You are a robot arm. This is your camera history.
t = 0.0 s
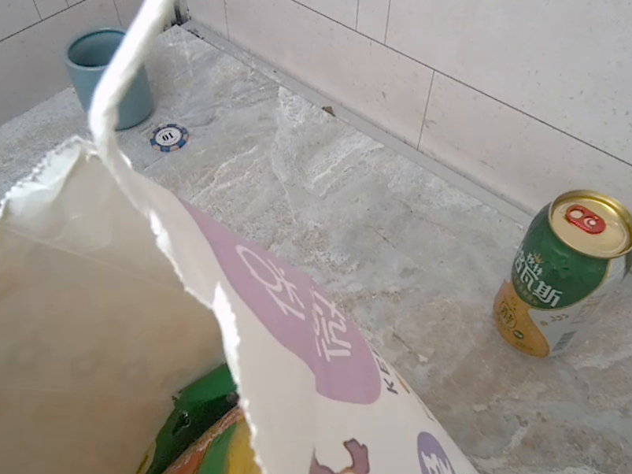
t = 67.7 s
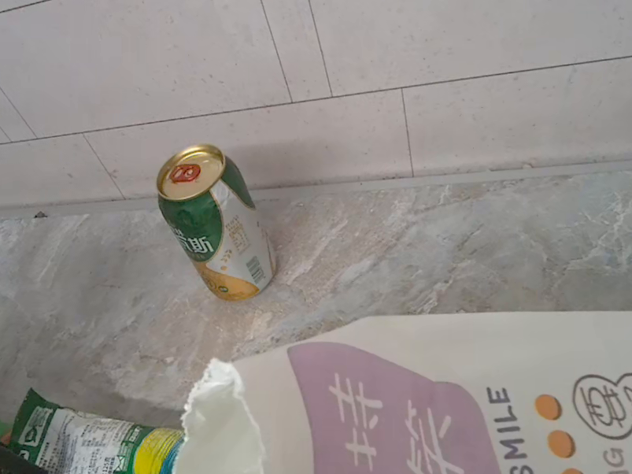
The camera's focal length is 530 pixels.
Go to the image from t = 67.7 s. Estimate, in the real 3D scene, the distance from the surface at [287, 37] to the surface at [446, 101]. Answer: 0.141m.
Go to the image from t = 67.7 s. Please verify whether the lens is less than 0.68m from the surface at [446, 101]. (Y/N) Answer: Y.
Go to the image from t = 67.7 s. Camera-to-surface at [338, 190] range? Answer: 0.509m.
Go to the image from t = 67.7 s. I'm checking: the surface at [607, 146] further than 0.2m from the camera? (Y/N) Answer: Y.
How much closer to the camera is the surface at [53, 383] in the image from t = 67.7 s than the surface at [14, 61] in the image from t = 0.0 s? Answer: 0.196m.
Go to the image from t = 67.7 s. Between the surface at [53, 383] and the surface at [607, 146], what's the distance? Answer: 0.514m.
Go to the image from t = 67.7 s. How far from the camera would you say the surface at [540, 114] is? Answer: 0.458m.
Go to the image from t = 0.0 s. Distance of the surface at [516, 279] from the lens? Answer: 0.382m.
